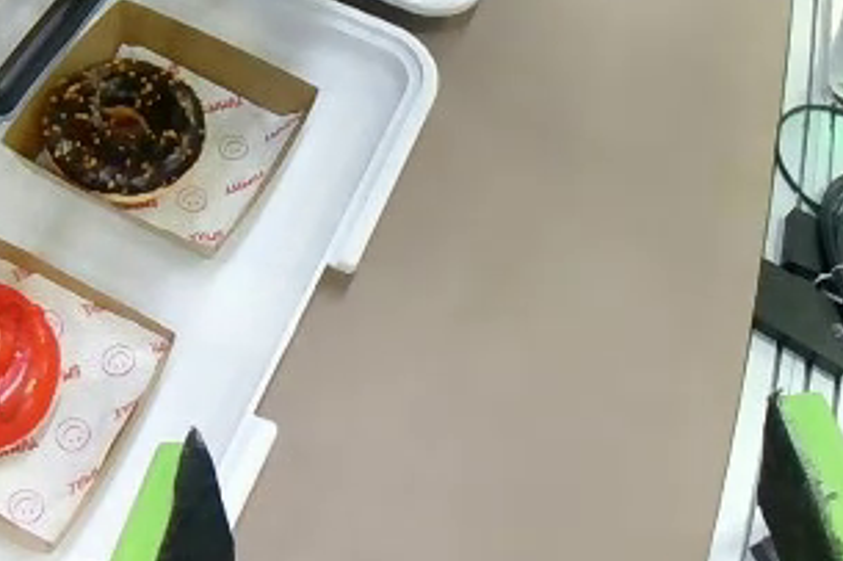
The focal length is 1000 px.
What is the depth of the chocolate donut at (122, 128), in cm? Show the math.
Actual span ≈ 9.4 cm
Edges: (47, 155), (199, 104)
Span in the image = √((199 - 47)² + (155 - 104)²) = 160 px
Distance from the camera = focal length × actual span / span in the image = 1000 × 9.4 / 160 = 58.8 cm
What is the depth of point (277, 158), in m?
0.588
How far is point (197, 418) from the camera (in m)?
0.491
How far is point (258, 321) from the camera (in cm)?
53.0
